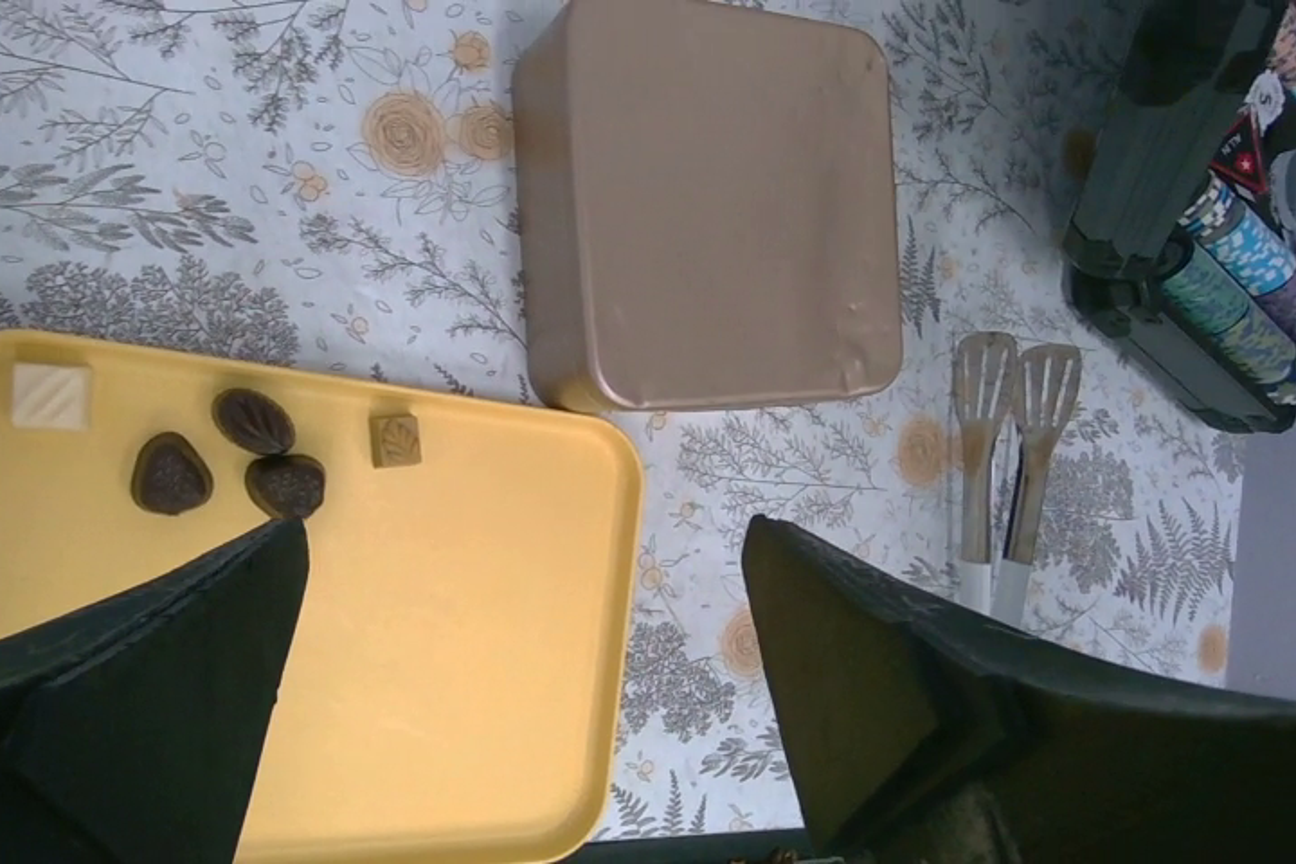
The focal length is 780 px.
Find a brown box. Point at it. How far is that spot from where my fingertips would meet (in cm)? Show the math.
Where the fingertips would meet: pixel (526, 537), depth ≈ 14.9 cm
Brown box: pixel (701, 108), depth ≈ 34.5 cm
Ahead = object depth - fingertip depth = 34.5 - 14.9 = 19.6 cm
Right of the fingertips ≈ 7.5 cm
Down from the fingertips ≈ -16.7 cm
Total distance = sqrt(ahead^2 + right^2 + down^2) = sqrt(19.6^2 + 7.5^2 + (-16.7)^2) = 26.8 cm
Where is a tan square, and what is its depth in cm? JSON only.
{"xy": [393, 431], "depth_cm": 34.2}
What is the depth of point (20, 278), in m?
0.301
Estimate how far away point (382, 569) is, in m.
0.356
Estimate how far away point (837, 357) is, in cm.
37.4
